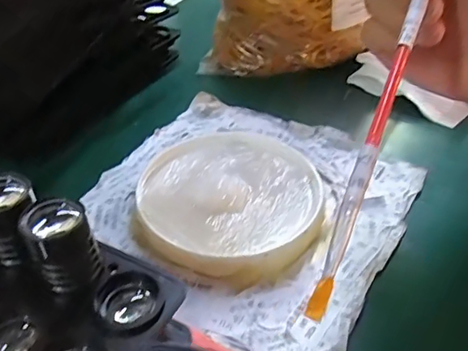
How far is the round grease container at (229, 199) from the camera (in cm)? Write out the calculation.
Opposite edges: (134, 209), (325, 209)
Physical size ≈ 12.6 cm
Size in the image = 325 − 134 = 191 px
Focal length ≈ 490 px
Depth = focal length × physical size ÷ size in the image = 490 × 12.6 ÷ 191 = 32.3 cm
